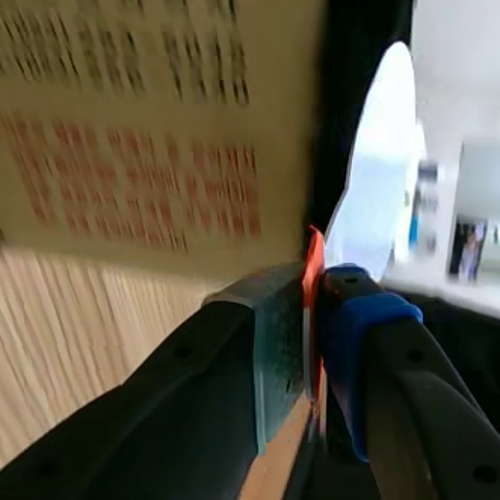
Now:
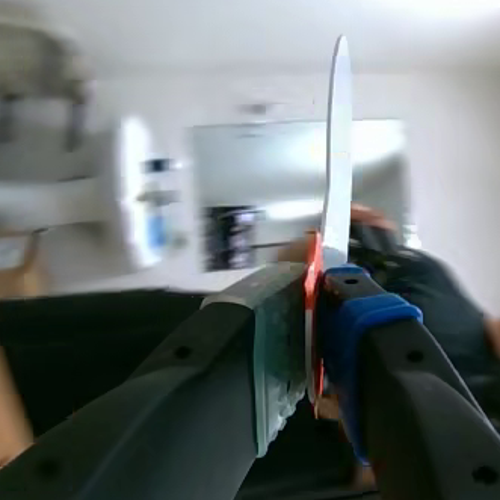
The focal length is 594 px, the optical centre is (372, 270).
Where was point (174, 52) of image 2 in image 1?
[467, 70]
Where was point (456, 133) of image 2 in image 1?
out of view
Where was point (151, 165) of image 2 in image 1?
[421, 169]
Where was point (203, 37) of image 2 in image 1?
[498, 60]
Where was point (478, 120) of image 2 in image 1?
out of view
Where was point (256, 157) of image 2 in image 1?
out of view
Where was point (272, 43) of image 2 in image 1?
out of view
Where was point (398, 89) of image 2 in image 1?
out of view
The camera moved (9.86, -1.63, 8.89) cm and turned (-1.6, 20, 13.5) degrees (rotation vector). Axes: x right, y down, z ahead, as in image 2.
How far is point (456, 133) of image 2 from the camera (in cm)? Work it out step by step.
Same point in image 1: out of view, so can't triangulate
Depth by eye ≈ 243.9 cm
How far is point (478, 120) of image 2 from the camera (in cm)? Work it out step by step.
Same point in image 1: out of view, so can't triangulate
Depth by eye ≈ 244.9 cm
